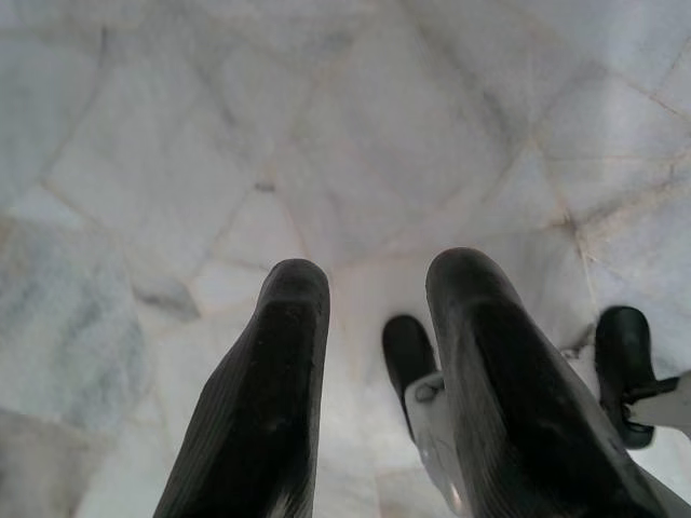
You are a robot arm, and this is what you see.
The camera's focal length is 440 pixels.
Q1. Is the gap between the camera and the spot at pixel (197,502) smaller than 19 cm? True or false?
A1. True

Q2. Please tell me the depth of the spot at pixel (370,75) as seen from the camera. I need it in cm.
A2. It's roughly 66.8 cm from the lens.

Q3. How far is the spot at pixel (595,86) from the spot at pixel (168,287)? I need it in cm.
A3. They're about 71.0 cm apart.

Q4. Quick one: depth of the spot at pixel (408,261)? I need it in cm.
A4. Close to 65.5 cm.

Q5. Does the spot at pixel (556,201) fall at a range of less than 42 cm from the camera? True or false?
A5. False

